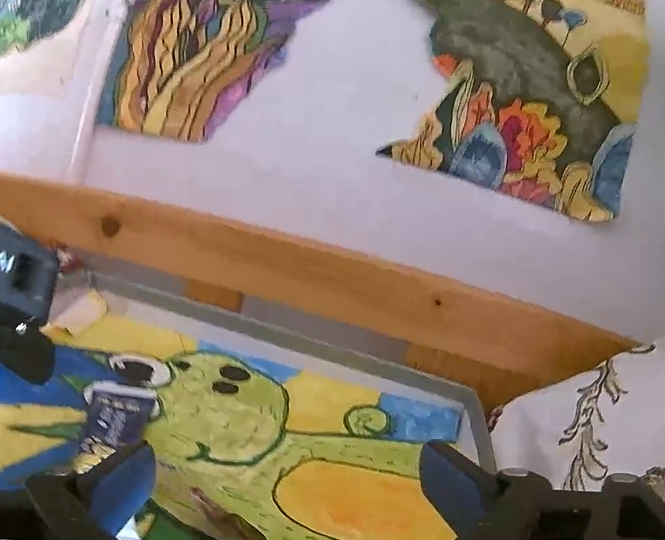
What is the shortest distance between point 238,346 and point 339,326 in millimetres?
84

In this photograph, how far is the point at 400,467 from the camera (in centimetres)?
31.4

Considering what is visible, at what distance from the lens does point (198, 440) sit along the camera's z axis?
288 millimetres

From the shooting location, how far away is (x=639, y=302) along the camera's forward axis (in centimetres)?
43.5

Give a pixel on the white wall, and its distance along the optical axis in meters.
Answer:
[349,181], 0.456 meters

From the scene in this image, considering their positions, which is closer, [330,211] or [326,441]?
[326,441]

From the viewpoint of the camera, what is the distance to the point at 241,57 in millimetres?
453

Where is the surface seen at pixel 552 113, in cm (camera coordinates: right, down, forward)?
(21.1, -15.3, 43.0)

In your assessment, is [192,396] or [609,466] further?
[192,396]

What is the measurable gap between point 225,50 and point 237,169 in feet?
0.406

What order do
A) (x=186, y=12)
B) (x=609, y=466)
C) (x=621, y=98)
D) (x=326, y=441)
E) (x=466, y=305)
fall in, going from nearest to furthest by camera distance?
(x=609, y=466)
(x=326, y=441)
(x=466, y=305)
(x=621, y=98)
(x=186, y=12)

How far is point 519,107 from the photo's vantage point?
1.422 feet

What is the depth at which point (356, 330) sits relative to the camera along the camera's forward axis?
39.8 cm

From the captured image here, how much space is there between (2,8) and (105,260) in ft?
1.315

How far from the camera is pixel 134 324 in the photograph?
0.397 metres

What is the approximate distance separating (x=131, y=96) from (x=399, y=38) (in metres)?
0.272

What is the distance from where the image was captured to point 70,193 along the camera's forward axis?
0.412m

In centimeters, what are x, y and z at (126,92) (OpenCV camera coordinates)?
(-20.8, -19.0, 46.4)
